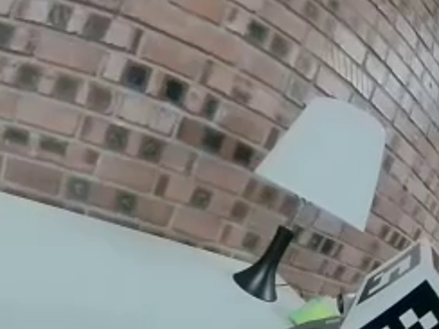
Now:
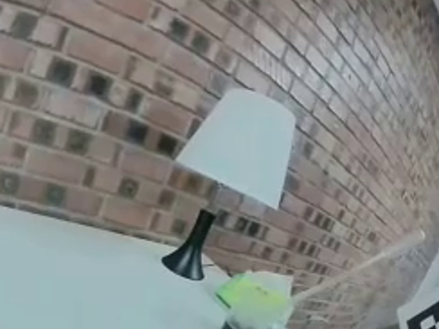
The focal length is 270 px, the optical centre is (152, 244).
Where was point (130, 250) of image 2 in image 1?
[199, 264]
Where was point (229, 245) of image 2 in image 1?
[301, 262]
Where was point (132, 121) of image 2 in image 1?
[208, 128]
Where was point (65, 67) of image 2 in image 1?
[139, 71]
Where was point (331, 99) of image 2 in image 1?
[412, 109]
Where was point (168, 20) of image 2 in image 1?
[245, 22]
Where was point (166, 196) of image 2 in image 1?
[239, 208]
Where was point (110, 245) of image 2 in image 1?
[180, 258]
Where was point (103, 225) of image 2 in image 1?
[173, 236]
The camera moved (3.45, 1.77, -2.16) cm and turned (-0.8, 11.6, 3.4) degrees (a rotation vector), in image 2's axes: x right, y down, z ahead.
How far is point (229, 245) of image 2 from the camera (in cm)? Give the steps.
Same point in image 1: (301, 262)
Lens distortion: too large to triangulate
Estimated depth ≈ 79.6 cm
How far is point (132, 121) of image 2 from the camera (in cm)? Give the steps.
Same point in image 1: (208, 128)
Lens distortion: too large to triangulate
Estimated depth ≈ 54.3 cm
